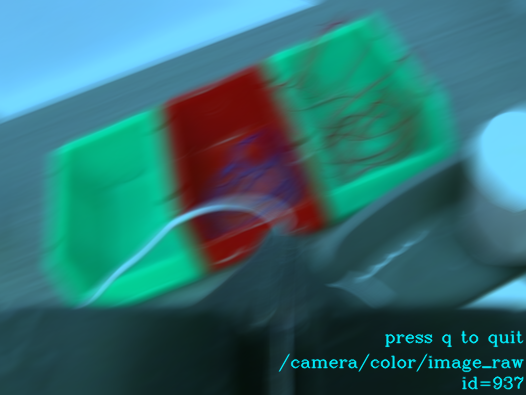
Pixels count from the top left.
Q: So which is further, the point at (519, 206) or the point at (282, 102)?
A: The point at (282, 102)
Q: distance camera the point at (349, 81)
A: 45.0 centimetres
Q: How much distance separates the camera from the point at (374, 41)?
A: 39.8 centimetres
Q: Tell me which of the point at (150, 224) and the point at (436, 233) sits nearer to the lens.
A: The point at (436, 233)
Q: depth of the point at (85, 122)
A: 58.4 centimetres
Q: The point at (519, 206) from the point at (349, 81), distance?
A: 26.6 centimetres
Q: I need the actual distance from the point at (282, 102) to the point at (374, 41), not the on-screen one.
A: 11.7 centimetres
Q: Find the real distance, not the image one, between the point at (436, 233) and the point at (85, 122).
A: 48.5 centimetres
